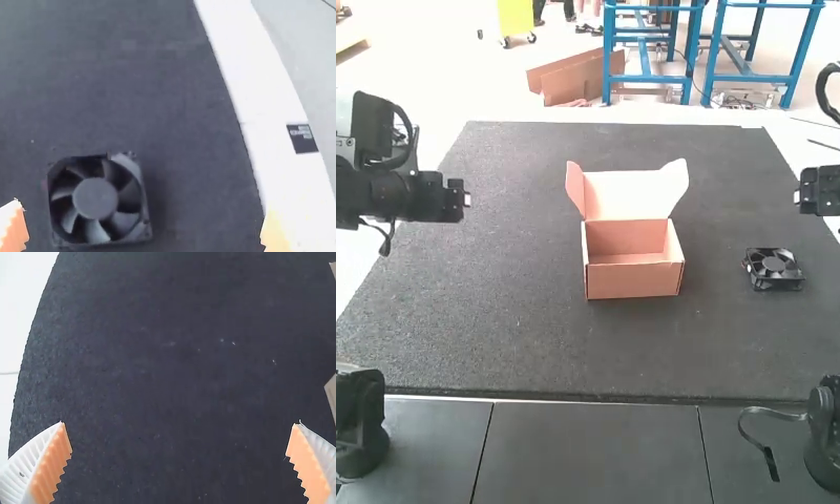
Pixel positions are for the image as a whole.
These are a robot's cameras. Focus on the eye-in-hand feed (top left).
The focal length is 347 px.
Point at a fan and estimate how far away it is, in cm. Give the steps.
Pixel: (98, 200)
Edges: (49, 204), (145, 195)
Size in the image = sqrt((145 - 49)^2 + (204 - 195)^2) = 96 px
Real size: about 9.1 cm
Distance = focal length * real size / size in the image = 347 * 9.1 / 96 = 32.9 cm
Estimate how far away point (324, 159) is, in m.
0.414
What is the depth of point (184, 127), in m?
0.402
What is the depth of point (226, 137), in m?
0.403
